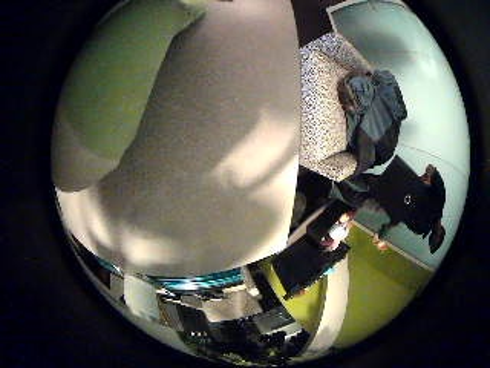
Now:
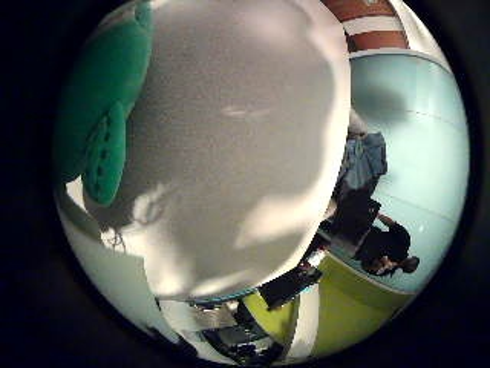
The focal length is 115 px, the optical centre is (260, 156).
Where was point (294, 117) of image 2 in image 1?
out of view
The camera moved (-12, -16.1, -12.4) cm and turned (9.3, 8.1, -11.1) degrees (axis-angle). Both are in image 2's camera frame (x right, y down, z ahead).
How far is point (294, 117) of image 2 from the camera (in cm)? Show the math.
Match in image 1: out of view, so can't triangulate
Depth by eye: about 12.6 cm
